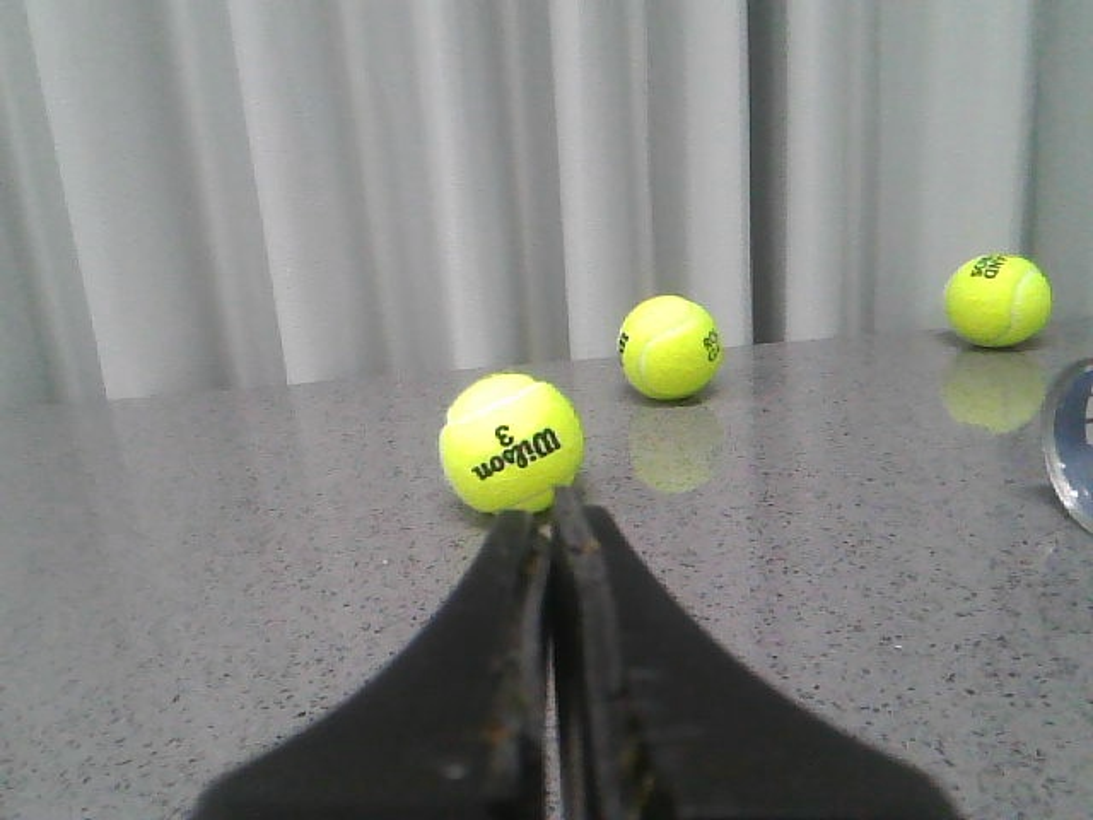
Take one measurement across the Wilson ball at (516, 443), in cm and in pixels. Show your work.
Physical size ≈ 6.8 cm
Edge pixels: (439, 443), (584, 443)
Apparent size = 584 − 439 = 145 px
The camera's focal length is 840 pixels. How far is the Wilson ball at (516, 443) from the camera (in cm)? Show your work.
Distance = focal length × physical size ÷ apparent size = 840 × 6.8 ÷ 145 = 39.4 cm
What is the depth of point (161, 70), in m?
0.633
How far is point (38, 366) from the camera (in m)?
0.693
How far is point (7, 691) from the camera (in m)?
0.301
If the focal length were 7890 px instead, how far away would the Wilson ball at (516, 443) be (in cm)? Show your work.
Distance = focal length × physical size ÷ apparent size = 7890 × 6.8 ÷ 145 = 370.0 cm
